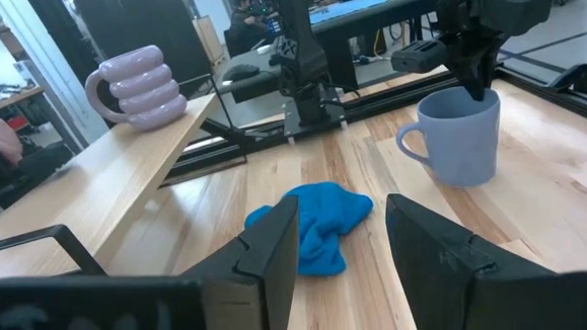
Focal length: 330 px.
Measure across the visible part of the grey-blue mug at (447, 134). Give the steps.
Actual size ≈ 12.1 cm
Opposite edges: (445, 183), (449, 88)
Size in the image = √((449 - 445)² + (183 - 88)²) = 95 px
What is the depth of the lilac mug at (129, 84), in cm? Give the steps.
Actual size ≈ 10.6 cm
Opposite edges: (115, 57), (152, 129)
Size in the image = √((152 - 115)² + (129 - 57)²) = 81 px
Distance = focal length × actual size / size in the image = 330 × 10.6 / 81 = 43.2 cm
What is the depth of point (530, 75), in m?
0.56
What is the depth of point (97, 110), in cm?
50.6
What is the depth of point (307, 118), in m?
0.66
